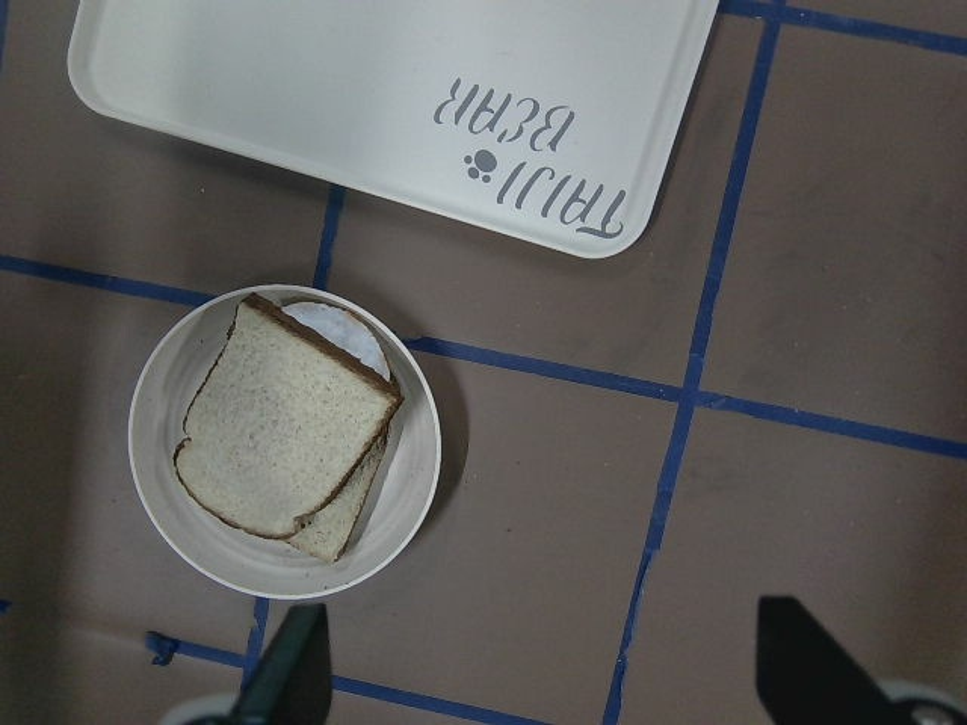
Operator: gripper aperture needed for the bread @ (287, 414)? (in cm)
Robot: About 10.3 centimeters across.
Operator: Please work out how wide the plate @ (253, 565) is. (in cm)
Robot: Somewhere near 19.9 centimeters.
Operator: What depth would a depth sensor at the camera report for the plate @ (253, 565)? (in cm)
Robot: 45.9 centimeters or so.
